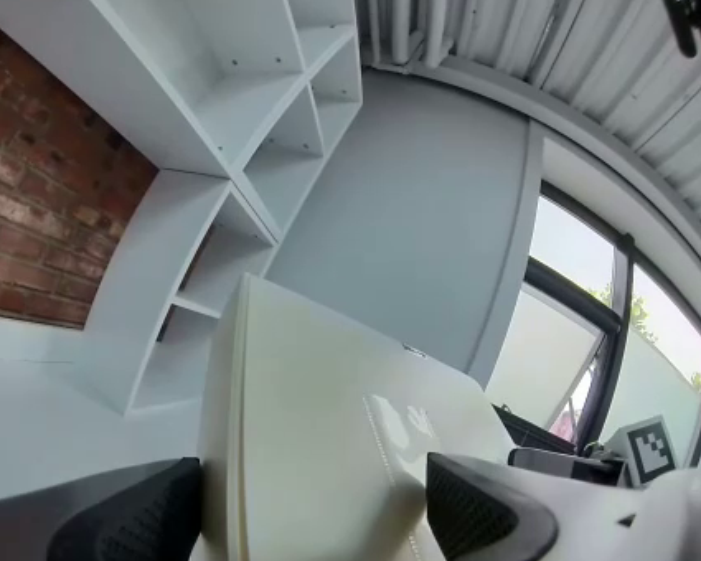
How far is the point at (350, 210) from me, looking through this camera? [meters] 1.112
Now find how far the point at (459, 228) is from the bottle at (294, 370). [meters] not in view
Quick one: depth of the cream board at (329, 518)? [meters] 0.063
